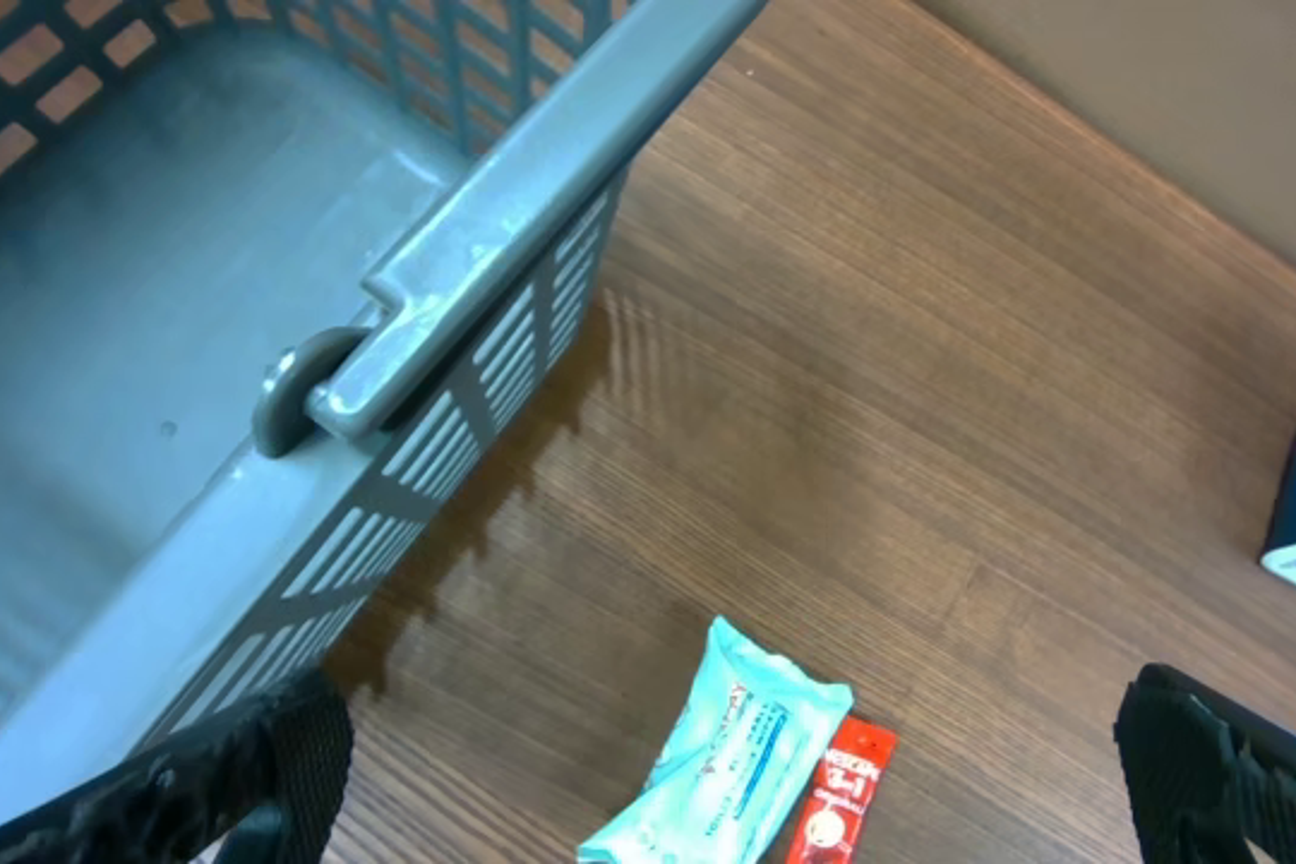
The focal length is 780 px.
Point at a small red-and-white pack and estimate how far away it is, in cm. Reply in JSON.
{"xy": [858, 757], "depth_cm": 37.9}
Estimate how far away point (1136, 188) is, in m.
0.48
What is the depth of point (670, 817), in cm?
33.7
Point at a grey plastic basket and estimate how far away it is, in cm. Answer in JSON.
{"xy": [234, 207], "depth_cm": 36.3}
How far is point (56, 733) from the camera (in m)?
0.13
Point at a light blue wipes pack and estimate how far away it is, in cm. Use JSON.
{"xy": [762, 718], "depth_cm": 36.4}
